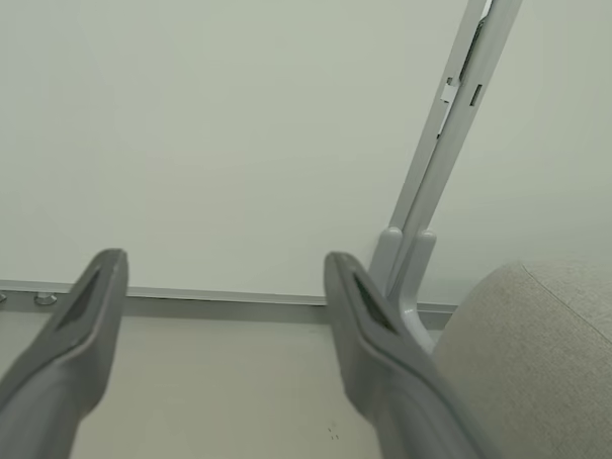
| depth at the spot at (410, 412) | 7.7cm |
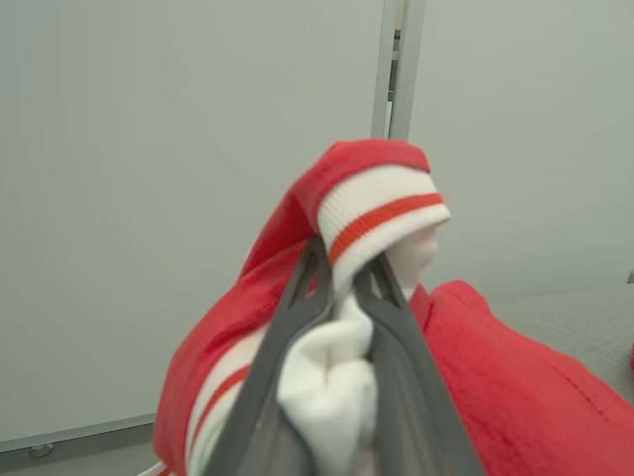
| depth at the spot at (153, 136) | 62.9cm |
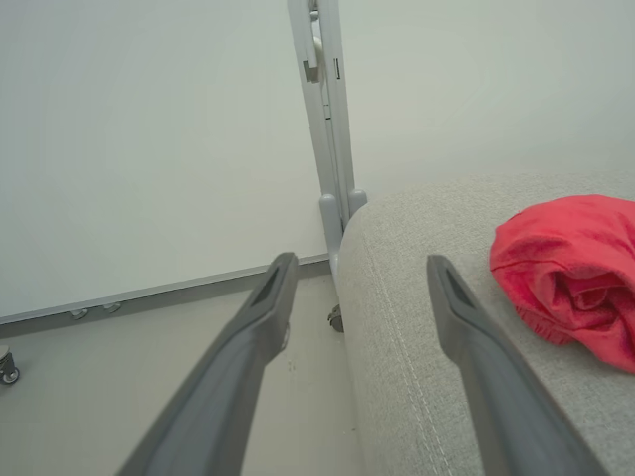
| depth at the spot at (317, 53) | 59.3cm |
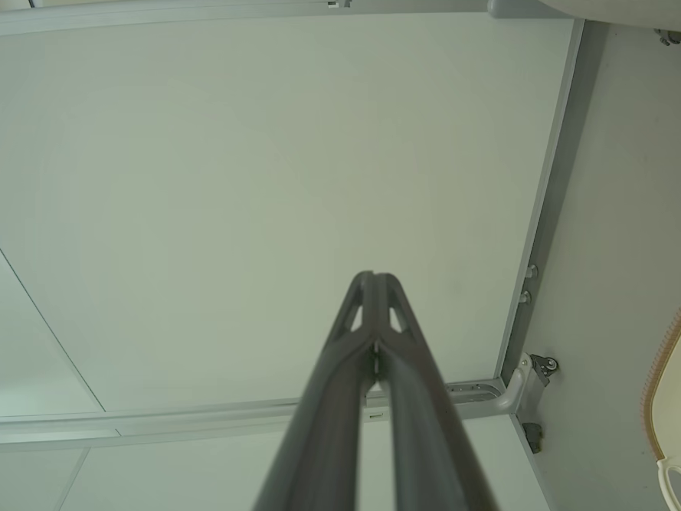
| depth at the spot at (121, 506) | 93.1cm |
